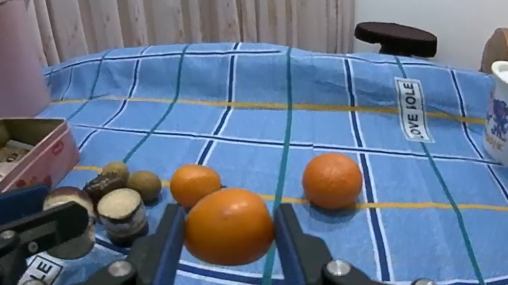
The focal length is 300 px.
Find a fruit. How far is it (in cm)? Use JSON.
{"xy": [229, 229], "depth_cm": 10.9}
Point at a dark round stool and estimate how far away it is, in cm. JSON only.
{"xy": [396, 38], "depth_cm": 162.8}
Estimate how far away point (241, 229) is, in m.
0.109
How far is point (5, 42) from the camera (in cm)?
35.9
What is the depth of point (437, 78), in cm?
30.8
